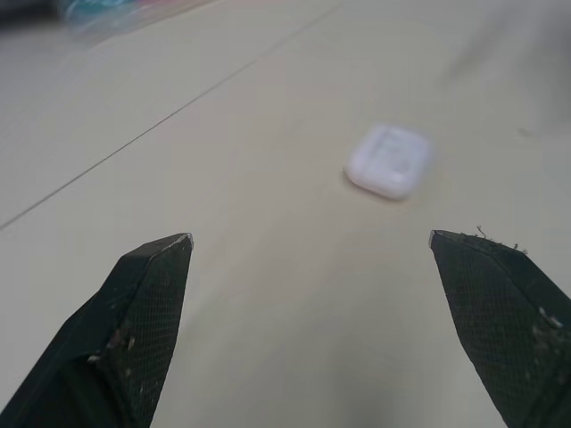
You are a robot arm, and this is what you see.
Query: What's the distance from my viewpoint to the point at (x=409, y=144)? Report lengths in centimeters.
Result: 23.2 cm
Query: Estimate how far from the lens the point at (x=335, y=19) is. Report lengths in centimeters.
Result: 37.4 cm
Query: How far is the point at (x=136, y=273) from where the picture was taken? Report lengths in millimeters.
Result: 70 mm
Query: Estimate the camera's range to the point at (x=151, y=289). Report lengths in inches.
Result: 2.8 in
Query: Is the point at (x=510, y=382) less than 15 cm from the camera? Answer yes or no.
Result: yes
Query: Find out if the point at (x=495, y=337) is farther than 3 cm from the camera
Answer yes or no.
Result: yes
